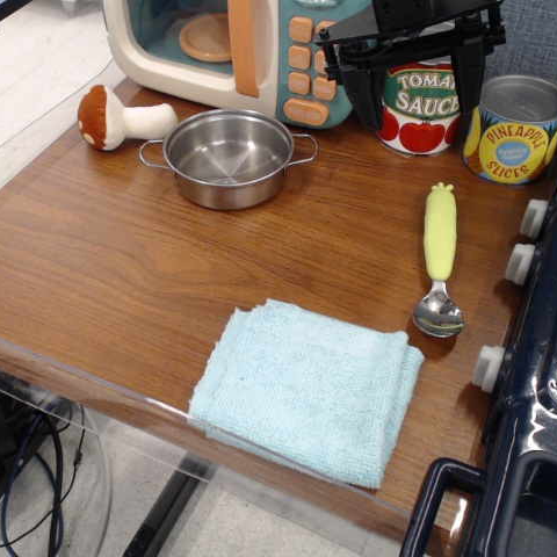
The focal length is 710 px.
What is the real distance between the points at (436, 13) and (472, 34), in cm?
2.3
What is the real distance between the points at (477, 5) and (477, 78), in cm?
4.1
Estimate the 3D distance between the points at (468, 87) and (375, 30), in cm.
6.4
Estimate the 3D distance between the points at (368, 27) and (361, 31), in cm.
0.5
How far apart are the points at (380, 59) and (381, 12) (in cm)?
3.5
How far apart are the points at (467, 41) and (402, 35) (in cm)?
3.6
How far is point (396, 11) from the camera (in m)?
0.38
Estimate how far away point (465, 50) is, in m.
0.39
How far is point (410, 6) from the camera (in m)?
0.38
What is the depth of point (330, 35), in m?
0.41
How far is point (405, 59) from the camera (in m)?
0.41
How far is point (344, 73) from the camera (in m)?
0.41
